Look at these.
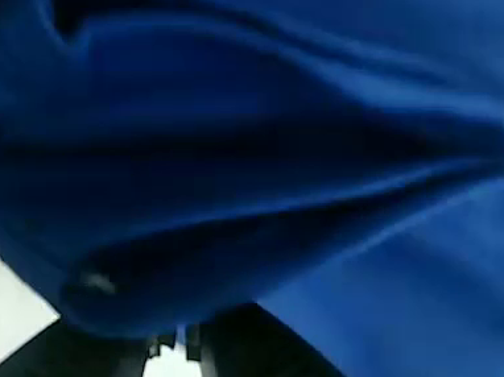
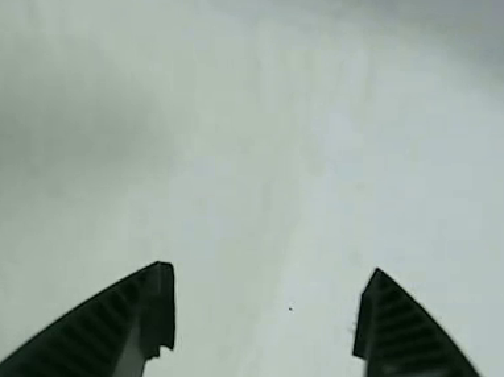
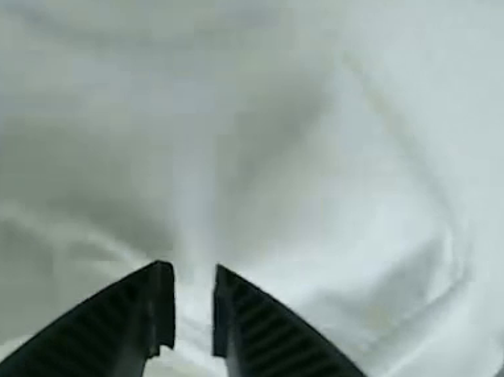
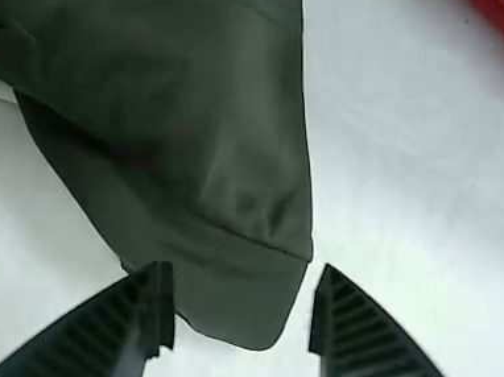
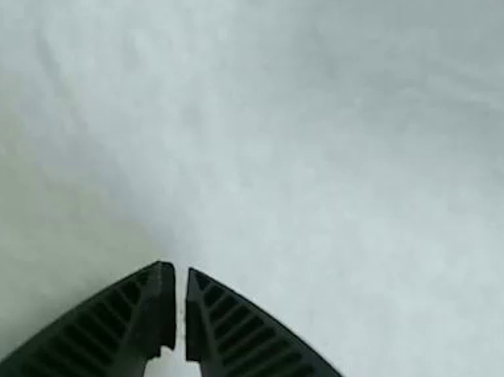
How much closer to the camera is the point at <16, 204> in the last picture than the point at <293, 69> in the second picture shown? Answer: 0.069 m
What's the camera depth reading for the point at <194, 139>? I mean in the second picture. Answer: 0.189 m
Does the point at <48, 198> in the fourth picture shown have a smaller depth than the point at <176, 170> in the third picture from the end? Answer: no
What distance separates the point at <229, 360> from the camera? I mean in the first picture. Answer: 0.098 m
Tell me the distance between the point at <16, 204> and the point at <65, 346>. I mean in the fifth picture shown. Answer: 0.044 m
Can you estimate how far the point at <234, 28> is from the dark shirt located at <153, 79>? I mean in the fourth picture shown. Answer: 0.032 m
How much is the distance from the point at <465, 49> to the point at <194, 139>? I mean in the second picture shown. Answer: 0.104 m
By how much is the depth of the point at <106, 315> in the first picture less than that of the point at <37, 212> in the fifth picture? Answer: 0.021 m
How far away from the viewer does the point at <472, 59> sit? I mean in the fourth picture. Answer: 0.246 m
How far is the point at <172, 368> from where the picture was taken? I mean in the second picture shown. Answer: 0.187 m
